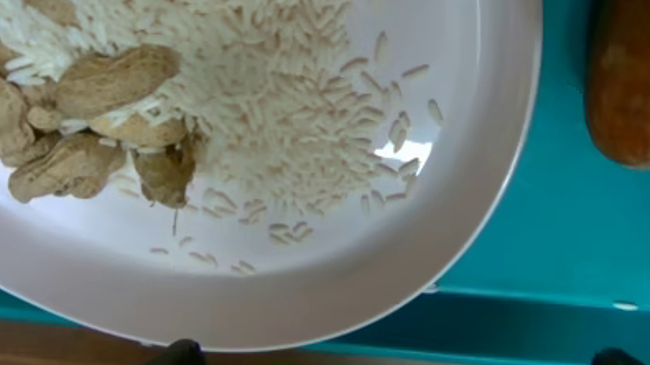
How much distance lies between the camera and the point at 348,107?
0.450ft

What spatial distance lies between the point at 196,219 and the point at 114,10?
68 mm

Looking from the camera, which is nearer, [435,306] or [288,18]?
[288,18]

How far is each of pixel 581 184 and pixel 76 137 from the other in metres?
0.134

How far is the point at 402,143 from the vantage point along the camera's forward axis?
141mm

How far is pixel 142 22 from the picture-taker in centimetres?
12.9

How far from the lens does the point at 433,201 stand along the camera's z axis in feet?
0.475

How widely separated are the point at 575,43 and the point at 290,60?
68mm

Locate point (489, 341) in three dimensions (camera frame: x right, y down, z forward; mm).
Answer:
(52, 50, 164)

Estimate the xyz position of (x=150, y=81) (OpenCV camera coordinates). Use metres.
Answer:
(-0.040, -0.024, 0.131)

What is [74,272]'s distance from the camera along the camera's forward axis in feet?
0.622

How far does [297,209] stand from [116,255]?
71 millimetres

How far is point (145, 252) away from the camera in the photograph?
0.615 feet

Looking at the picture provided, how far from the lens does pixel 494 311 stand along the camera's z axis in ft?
0.541

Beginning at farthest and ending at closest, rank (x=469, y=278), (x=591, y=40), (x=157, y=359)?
(x=469, y=278) → (x=591, y=40) → (x=157, y=359)

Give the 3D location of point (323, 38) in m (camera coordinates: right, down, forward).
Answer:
(0.000, -0.034, 0.128)

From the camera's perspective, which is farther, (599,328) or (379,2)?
(599,328)

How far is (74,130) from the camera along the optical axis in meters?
0.148

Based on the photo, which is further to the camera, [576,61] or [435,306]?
[435,306]

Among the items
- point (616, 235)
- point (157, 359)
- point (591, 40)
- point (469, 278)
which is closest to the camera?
point (157, 359)

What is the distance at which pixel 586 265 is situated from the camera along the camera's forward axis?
0.491ft

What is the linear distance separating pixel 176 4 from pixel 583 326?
0.146m
